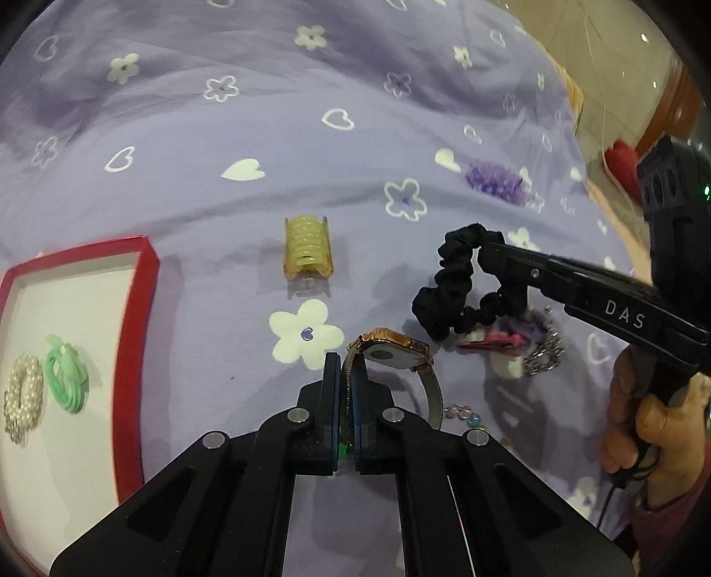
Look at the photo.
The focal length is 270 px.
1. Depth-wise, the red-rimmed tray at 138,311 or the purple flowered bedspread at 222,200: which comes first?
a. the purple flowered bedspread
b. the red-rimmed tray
b.
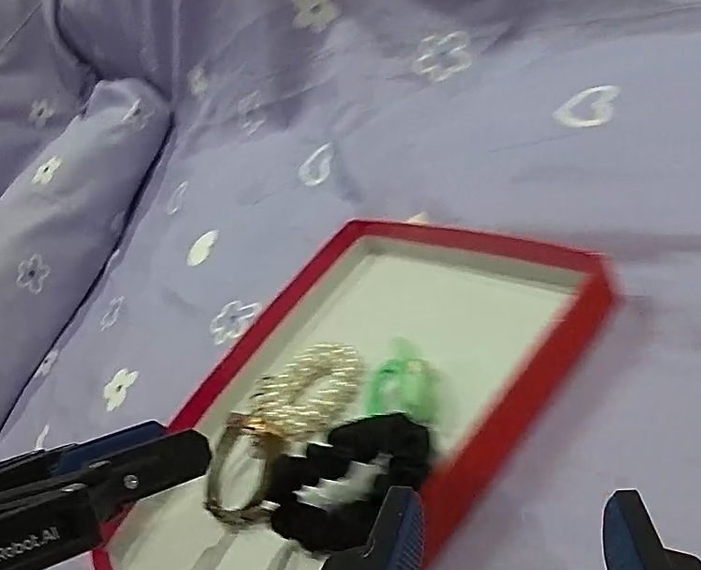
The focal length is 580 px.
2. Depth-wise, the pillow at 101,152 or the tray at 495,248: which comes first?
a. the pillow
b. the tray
b.
